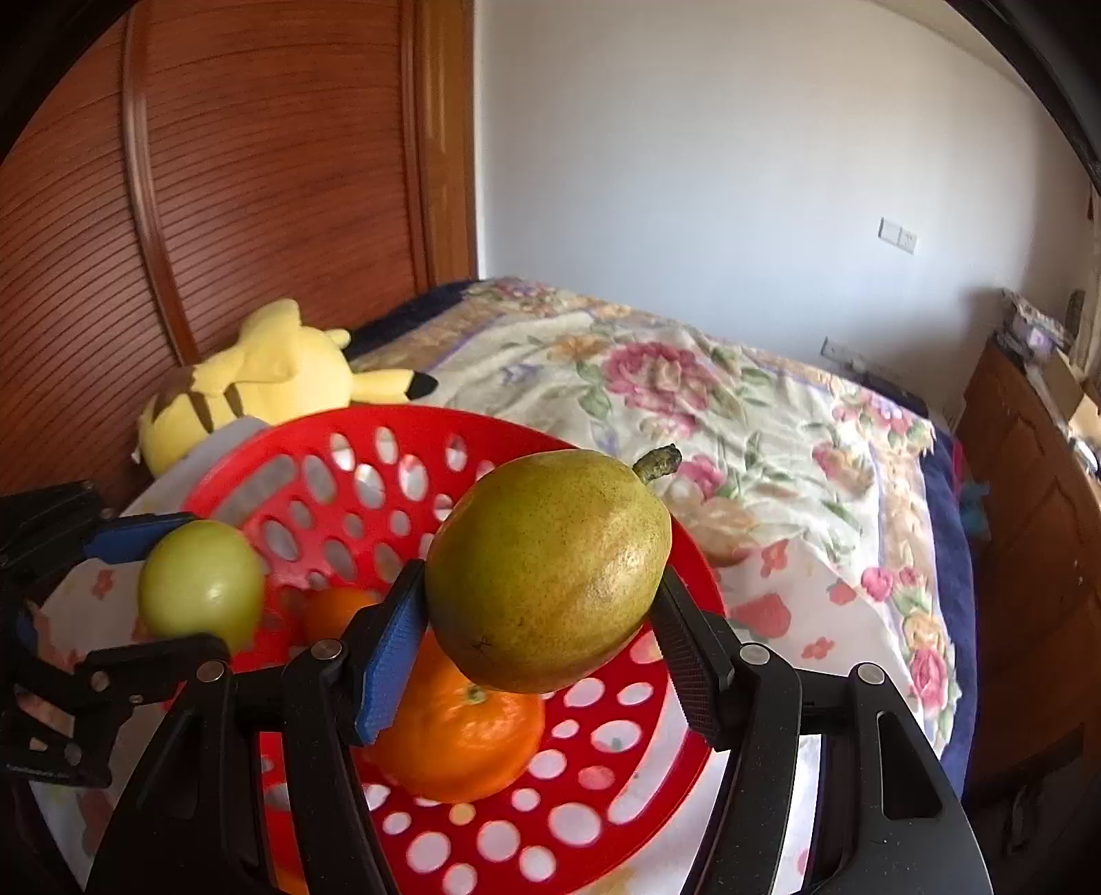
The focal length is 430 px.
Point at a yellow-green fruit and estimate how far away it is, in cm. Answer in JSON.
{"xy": [548, 557], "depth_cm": 8.9}
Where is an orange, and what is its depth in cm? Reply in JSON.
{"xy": [456, 741], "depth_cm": 11.6}
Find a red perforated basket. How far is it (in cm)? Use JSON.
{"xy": [342, 495], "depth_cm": 22.6}
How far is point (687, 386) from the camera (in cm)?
88.9
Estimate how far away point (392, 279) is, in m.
1.02
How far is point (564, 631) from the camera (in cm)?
8.7
